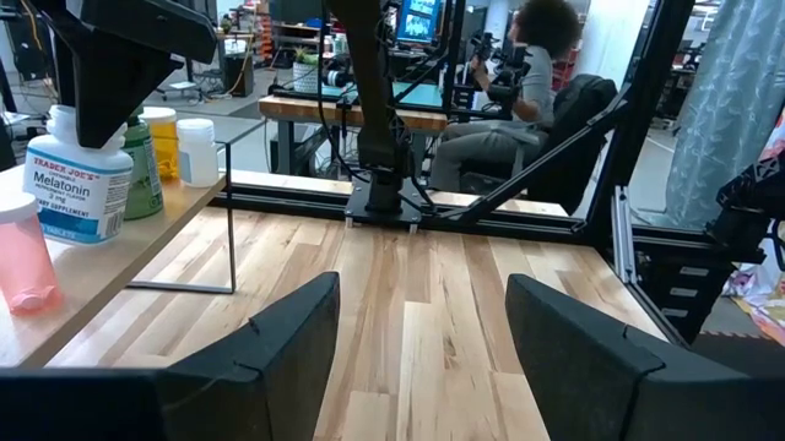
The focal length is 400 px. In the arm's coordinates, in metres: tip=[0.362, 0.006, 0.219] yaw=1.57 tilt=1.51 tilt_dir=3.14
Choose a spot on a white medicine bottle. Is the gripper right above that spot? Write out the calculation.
White medicine bottle: pixel (75, 184)
Going straight down, the gripper lands: below the picture
Gap right in the picture ~ -0.211 m
Gap up in the picture ~ 0.144 m
Picture right, in the arm's axes = (cos(yaw), sin(yaw)) = (cos(1.57), sin(1.57)) = (0.001, 1.000)
Picture up, in the arm's axes = (-sin(yaw), cos(yaw)) = (-1.000, 0.001)
Move = gap right * picture right + gap up * picture up = -0.211 * (0.001, 1.000) + 0.144 * (-1.000, 0.001) = (-0.144, -0.211) m
Target = tip + move = (0.362, 0.006) + (-0.144, -0.211) = (0.218, -0.205) m
Length of the move = sqrt((-0.144)**2 + (-0.211)**2) = 0.255 m
Lined up (within 0.02 m)? 0.255 >= 0.02, so no
